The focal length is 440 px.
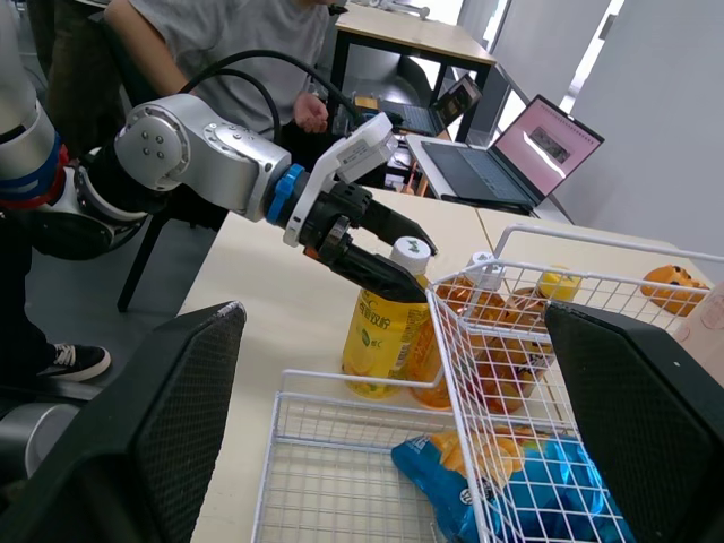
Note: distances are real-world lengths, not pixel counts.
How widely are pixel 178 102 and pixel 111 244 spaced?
146 millimetres

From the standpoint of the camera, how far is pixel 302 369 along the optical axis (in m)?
0.41

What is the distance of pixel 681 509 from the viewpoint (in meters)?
0.06

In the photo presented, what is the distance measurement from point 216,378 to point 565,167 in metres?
1.16

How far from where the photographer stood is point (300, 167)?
1.078ft

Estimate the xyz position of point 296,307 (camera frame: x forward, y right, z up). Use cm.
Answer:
(47.7, -7.3, -3.6)

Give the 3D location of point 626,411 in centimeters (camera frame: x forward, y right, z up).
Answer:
(7.4, 4.4, -2.3)

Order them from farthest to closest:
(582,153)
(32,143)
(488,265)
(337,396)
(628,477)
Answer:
(582,153) > (337,396) > (32,143) > (488,265) > (628,477)

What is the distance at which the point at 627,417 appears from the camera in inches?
2.89

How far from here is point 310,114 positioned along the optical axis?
1.13 meters

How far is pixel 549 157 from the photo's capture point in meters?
1.12

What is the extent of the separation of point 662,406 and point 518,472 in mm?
222

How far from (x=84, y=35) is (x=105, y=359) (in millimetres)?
797

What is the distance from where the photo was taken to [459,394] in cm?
20.7

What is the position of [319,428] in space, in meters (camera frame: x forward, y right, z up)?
(0.369, -0.038, -0.129)

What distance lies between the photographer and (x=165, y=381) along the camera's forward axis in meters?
0.07

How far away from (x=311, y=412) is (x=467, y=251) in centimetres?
35.8

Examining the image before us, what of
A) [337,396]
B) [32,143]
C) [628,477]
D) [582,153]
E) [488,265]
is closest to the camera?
[628,477]

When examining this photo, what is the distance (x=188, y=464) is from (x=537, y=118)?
1315 millimetres

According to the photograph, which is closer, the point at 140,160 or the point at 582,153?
the point at 140,160

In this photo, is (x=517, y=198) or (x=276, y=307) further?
(x=517, y=198)

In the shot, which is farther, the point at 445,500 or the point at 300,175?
the point at 300,175

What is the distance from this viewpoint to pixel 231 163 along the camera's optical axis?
309 millimetres
